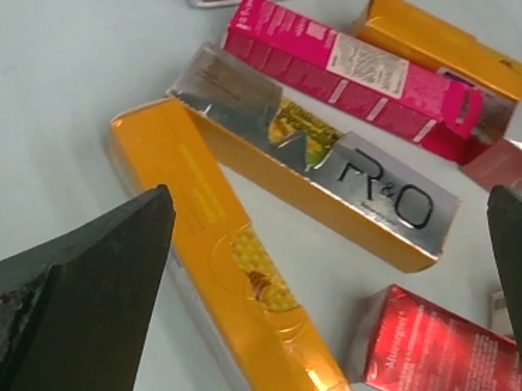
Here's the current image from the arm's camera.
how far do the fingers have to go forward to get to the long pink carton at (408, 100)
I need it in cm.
~17.8cm
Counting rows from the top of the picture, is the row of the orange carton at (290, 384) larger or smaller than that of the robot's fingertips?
larger
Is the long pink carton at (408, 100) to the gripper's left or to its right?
right
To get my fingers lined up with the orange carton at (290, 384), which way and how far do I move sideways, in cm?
1.9cm to the left
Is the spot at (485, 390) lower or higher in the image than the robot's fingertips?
lower
